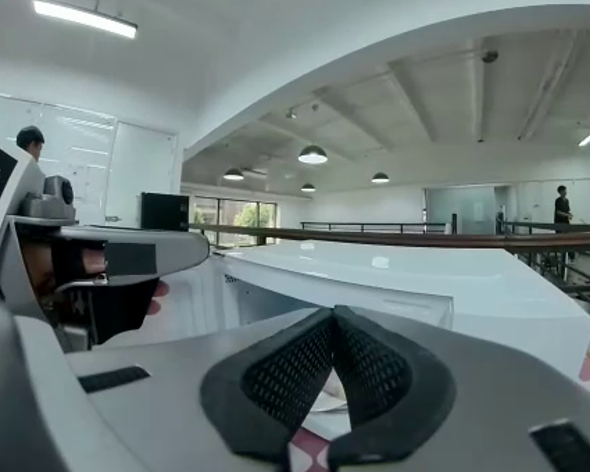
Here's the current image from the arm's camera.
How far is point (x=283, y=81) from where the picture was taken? About 59.8 inches
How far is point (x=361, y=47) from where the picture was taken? About 38.8 inches
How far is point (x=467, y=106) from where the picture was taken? About 121.9 inches
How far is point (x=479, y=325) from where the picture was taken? About 4.4 inches
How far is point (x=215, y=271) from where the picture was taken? About 14.0 inches
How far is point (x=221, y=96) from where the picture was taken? About 95.4 inches
